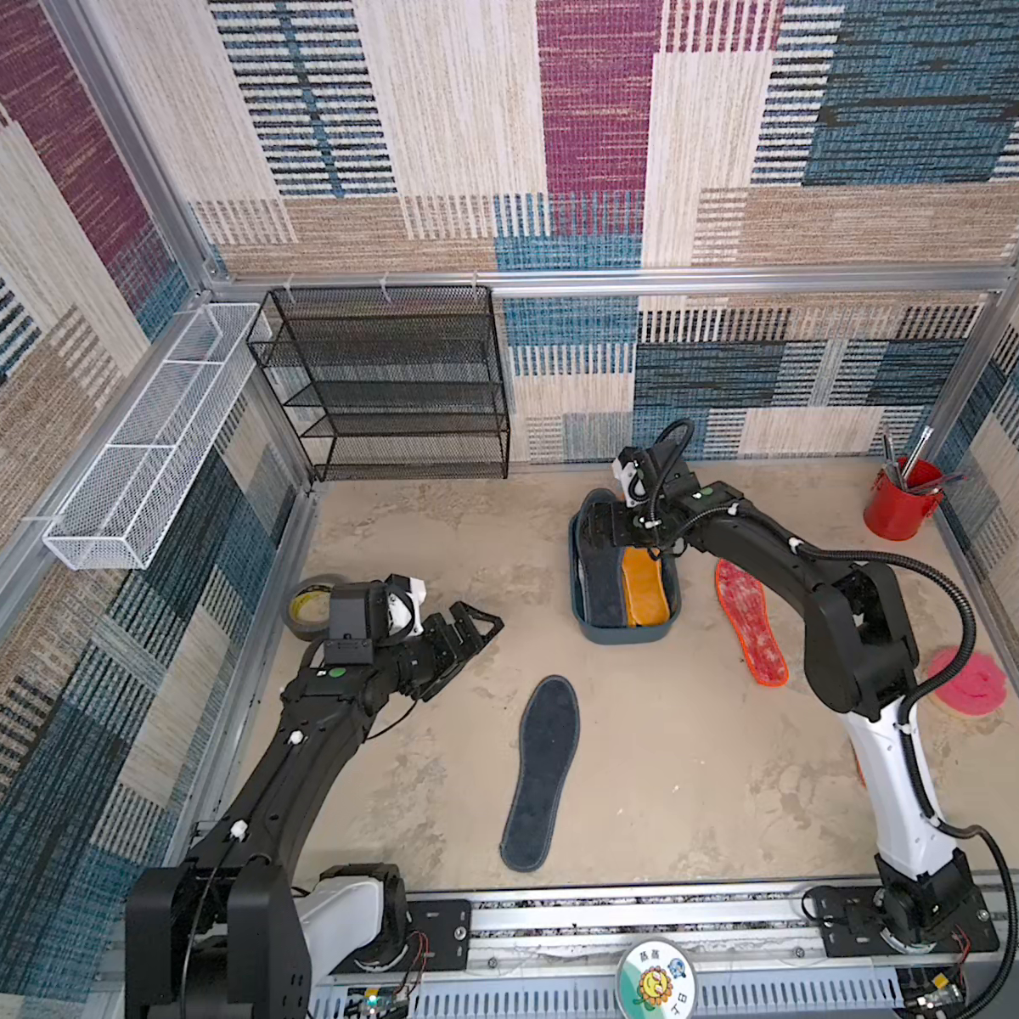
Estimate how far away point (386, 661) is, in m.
0.701
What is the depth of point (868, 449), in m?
1.252
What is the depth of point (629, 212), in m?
0.896
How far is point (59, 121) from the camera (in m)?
0.702
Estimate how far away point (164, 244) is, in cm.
87.9
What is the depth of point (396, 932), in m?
0.673
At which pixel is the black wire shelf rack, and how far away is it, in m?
(373, 377), 1.105 m
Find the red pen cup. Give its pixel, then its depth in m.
(900, 499), 1.050 m
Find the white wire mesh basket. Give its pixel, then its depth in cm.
(126, 502), 73.0 cm
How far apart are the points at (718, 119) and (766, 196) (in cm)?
12.6
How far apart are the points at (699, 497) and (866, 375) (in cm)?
55.8
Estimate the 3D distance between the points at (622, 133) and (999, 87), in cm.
45.9
